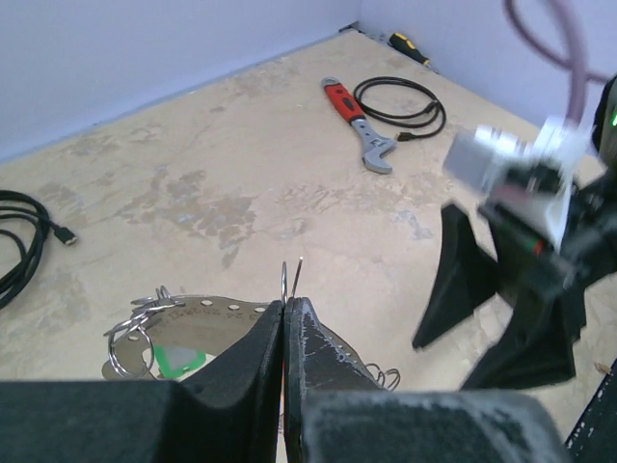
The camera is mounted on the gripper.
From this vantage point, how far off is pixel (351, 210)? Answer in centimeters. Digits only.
55.1
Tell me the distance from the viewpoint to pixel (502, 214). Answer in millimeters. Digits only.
254
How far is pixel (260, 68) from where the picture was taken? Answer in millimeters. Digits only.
773
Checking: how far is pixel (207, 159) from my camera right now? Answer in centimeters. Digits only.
60.0
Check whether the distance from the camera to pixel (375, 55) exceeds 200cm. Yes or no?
no
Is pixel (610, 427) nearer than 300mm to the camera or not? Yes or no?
no
